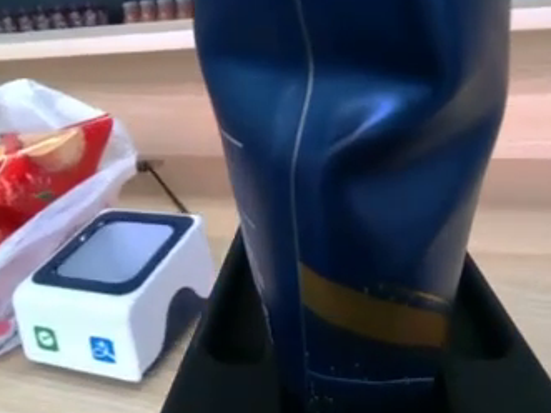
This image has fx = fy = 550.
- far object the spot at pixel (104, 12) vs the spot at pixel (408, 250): The spot at pixel (104, 12)
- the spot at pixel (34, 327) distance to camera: 36.9 cm
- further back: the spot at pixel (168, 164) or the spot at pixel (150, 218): The spot at pixel (168, 164)
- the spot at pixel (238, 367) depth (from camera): 7.8 cm
